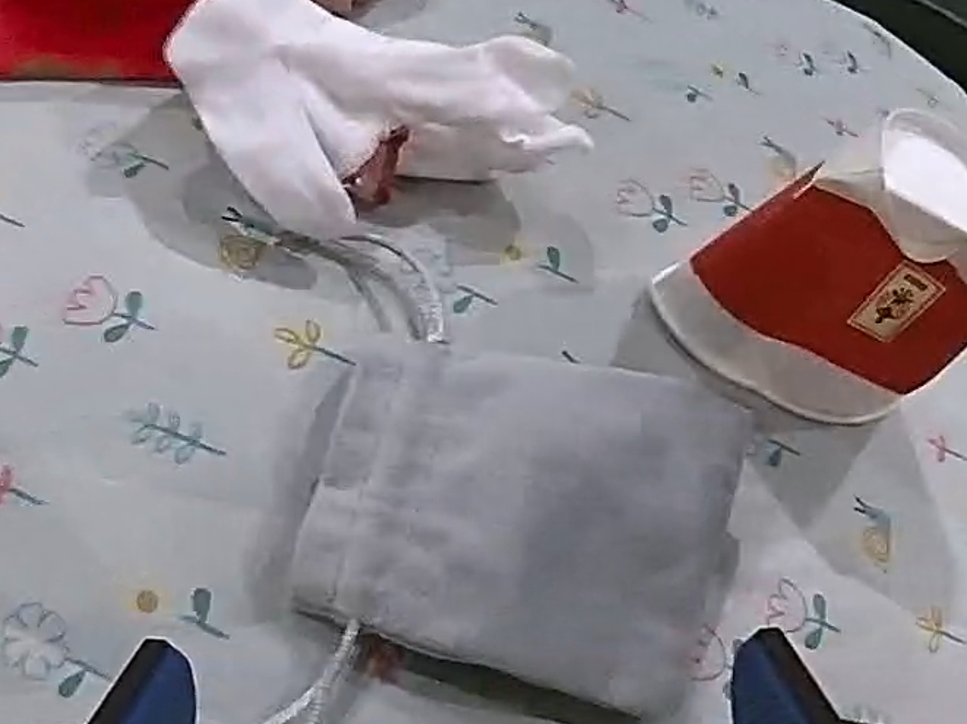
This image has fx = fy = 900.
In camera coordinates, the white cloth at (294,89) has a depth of 21.7 centimetres.
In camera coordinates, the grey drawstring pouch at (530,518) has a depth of 19.1 centimetres.
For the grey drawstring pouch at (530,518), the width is 9.6 centimetres.
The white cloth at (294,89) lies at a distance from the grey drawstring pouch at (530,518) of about 12.1 centimetres.
